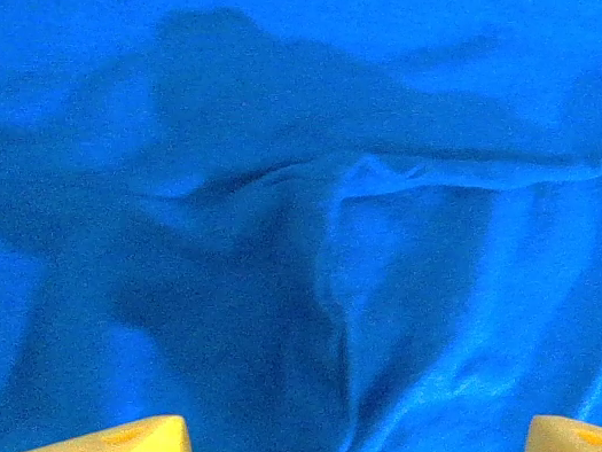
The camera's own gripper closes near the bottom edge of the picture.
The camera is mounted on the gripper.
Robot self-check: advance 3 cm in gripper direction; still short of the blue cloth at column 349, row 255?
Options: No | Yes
Yes
